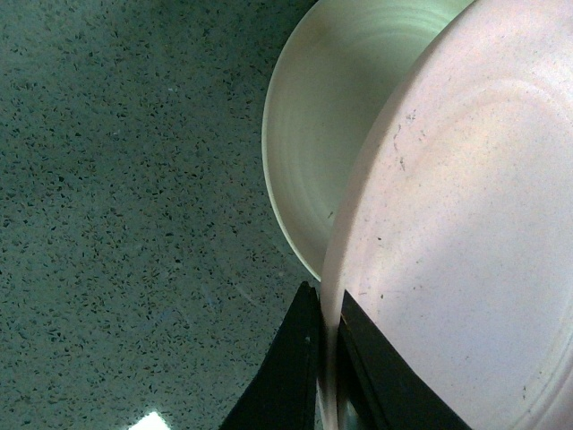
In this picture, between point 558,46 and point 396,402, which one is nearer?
point 396,402

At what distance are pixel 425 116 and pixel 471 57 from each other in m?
0.022

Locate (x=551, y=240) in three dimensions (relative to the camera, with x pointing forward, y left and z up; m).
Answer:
(0.158, -0.118, -0.009)

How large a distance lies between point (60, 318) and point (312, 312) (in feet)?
0.569

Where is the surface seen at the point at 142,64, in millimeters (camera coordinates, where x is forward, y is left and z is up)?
(203, 82, 89)

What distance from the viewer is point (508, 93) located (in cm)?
13.3

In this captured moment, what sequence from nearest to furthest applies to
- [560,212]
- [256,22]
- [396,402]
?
[396,402], [560,212], [256,22]

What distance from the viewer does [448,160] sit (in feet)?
0.409

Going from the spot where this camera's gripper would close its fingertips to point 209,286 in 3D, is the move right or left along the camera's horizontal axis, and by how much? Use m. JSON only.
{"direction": "left", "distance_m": 0.055}

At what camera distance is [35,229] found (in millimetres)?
190

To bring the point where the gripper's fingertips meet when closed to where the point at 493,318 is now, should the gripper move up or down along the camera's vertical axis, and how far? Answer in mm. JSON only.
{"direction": "down", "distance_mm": 20}

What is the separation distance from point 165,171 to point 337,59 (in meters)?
0.124

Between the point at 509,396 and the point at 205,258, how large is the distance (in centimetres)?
17.0

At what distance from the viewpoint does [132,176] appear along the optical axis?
0.665ft

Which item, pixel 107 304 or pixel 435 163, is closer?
pixel 435 163

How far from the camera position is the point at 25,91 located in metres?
0.188

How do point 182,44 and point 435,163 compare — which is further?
point 182,44

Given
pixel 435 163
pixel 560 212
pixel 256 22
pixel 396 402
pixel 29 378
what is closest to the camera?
pixel 396 402

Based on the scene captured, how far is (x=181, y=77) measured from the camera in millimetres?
208

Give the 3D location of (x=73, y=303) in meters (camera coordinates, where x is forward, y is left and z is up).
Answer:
(0.196, 0.118, -0.046)

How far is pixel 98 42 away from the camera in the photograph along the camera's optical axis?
196 millimetres

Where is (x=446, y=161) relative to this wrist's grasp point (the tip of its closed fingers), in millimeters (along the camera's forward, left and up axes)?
(22, -47, 42)

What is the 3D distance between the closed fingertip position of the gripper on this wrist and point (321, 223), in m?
0.128

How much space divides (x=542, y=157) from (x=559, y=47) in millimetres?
42

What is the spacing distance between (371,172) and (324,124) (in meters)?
0.151

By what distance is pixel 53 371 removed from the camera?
0.639 ft

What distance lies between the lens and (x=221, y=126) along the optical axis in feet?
0.707
